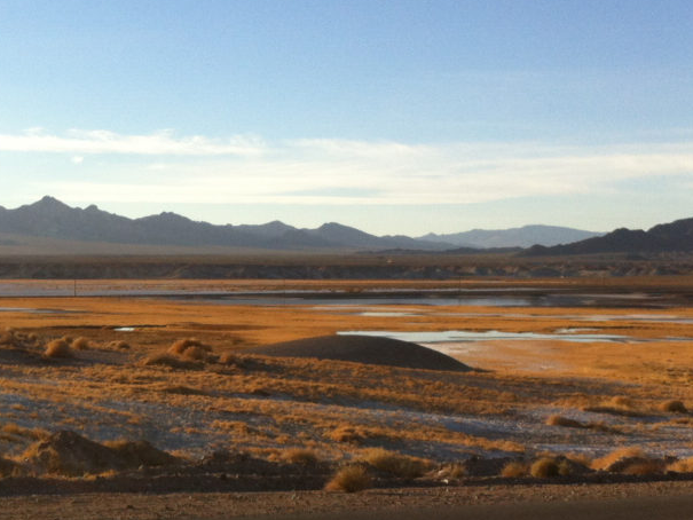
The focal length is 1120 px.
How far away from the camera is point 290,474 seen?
1660cm

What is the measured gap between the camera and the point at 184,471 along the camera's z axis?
16.4 metres

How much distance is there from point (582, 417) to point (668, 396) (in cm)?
720

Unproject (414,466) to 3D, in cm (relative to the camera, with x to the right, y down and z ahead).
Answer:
(112, 342, 1838)

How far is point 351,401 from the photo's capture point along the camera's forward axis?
32656 mm

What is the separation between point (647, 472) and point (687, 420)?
51.8 feet

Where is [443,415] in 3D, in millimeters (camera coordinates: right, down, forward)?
(2668, 4257, 30540)

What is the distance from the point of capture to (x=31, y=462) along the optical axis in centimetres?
1779

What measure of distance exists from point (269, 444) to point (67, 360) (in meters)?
16.5

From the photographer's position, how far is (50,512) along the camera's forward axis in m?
10.9

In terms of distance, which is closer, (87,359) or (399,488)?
(399,488)

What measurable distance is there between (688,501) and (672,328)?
61.9m

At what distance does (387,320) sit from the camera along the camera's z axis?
260 feet

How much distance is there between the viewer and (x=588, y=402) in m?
34.8

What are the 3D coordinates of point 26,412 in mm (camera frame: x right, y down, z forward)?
(-6505, 3114, 22633)

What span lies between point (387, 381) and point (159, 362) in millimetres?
7920

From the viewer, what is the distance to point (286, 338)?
6078 cm

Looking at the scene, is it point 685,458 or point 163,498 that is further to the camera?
point 685,458

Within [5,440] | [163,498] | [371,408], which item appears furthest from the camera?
[371,408]

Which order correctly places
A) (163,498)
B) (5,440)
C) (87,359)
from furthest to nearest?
1. (87,359)
2. (5,440)
3. (163,498)

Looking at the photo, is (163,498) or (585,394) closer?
(163,498)

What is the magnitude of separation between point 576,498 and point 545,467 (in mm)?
4257

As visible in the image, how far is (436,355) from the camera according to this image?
47.4m
